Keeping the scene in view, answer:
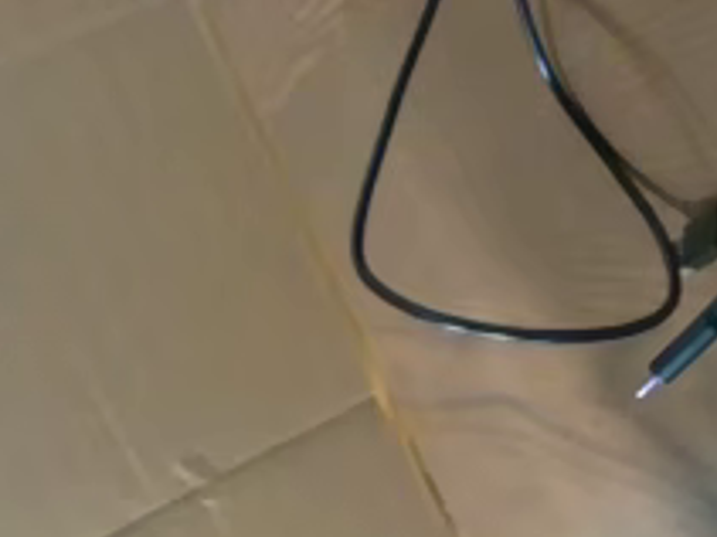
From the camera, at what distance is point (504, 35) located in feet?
1.39

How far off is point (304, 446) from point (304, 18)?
1.384 ft

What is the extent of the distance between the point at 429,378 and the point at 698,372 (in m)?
0.41

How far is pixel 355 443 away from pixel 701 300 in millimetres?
637

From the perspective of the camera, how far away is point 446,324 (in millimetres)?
679

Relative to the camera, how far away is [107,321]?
3.098 ft

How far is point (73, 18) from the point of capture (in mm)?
949

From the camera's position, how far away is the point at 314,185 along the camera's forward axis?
2.828 ft

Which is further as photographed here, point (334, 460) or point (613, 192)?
point (334, 460)

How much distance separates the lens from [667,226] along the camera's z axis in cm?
37.1

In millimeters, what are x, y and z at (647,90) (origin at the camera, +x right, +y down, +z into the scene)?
(92, -56, 344)

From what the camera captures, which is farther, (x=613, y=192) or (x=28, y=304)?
(x=28, y=304)

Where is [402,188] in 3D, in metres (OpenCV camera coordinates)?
(0.028, -0.046, 0.647)

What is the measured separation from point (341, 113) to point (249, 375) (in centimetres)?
33.3

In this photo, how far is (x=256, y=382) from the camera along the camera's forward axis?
965 mm

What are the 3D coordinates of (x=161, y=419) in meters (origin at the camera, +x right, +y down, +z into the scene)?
(-0.162, 0.129, 0.950)

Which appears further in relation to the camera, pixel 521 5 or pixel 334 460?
pixel 334 460

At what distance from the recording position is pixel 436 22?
19.15 inches

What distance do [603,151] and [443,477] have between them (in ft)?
1.93

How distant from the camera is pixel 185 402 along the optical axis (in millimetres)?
954

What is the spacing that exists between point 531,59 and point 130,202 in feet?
1.96
